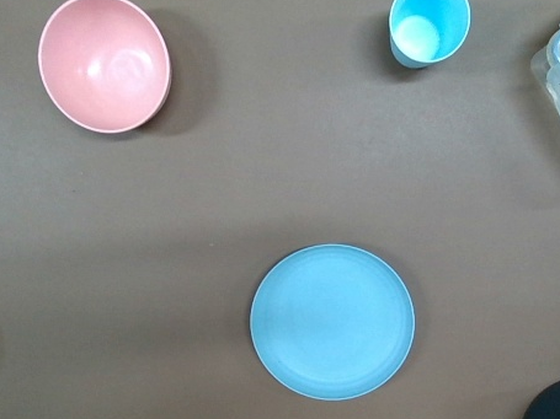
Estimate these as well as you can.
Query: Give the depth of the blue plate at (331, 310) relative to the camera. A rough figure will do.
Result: About 61 centimetres.
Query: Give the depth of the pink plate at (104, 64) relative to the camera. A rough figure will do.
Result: About 54 centimetres.
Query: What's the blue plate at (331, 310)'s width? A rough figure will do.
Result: About 20 centimetres.
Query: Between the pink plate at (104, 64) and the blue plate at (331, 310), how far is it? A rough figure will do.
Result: About 39 centimetres.
